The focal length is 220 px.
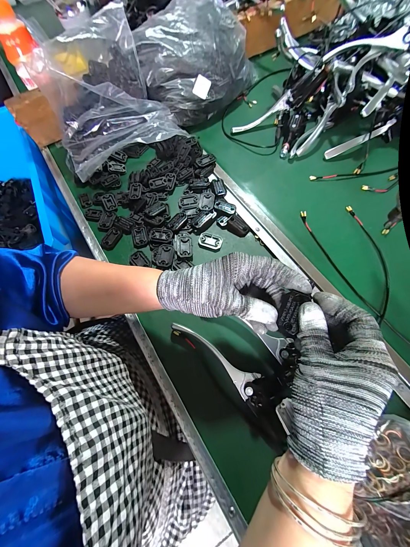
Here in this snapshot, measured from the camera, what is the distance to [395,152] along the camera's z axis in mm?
460

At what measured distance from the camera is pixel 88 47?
0.390 metres

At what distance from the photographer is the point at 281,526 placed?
0.152m

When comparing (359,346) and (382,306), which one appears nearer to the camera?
(359,346)

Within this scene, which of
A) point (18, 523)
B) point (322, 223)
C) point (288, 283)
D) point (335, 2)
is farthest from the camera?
point (335, 2)

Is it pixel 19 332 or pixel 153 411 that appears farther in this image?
pixel 153 411

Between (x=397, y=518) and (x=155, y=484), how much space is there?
0.273 meters

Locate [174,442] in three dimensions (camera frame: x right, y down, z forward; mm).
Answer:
(-44, 242, 308)

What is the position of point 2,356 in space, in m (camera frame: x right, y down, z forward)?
(-0.154, 0.063, 0.164)

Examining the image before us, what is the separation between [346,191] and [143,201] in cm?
39.5

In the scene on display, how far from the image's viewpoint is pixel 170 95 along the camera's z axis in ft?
1.490

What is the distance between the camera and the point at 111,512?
0.148 meters

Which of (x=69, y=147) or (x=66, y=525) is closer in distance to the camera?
(x=66, y=525)

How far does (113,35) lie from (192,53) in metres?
0.153

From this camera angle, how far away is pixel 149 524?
0.263 m

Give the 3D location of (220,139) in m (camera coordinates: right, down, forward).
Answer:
(0.037, -0.311, 0.499)

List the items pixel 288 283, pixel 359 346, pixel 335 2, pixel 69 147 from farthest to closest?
pixel 335 2 > pixel 69 147 > pixel 288 283 > pixel 359 346

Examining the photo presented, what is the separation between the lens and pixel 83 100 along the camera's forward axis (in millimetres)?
434

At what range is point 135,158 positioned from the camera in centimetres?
48.0

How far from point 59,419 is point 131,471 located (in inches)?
3.34

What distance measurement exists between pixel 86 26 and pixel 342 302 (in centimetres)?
58.4

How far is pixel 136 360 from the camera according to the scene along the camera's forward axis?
1.212 feet

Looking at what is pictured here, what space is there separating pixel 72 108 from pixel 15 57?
0.122 metres
